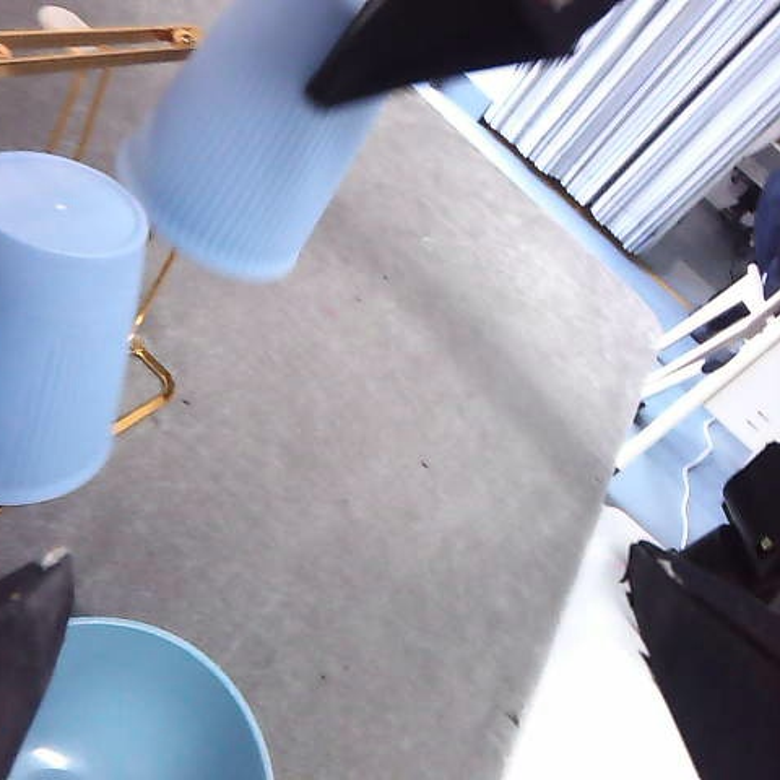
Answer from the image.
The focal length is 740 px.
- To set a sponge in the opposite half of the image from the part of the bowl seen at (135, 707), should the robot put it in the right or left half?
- Right.
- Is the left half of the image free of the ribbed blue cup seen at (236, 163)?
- No.
